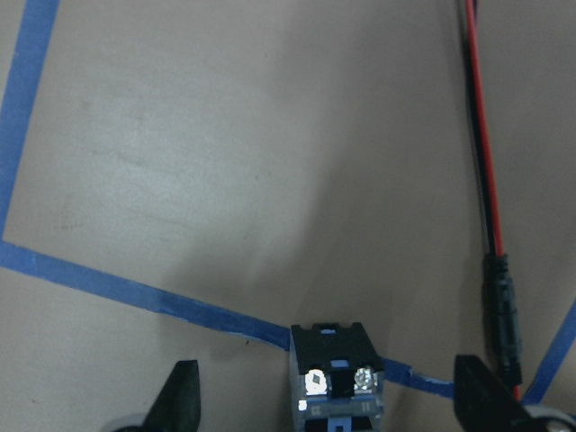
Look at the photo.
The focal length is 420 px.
**The surface at 82,181 is how far from the camera?
[A] 8.3 cm [B] 2.4 cm [C] 4.5 cm [D] 15.4 cm**
D

**Find which of the surface at 358,388 and the surface at 103,361 lies farther from the camera.
[A] the surface at 103,361 [B] the surface at 358,388**
A

**Which is further off, the surface at 168,85 or the surface at 340,302?
[A] the surface at 168,85 [B] the surface at 340,302**
B

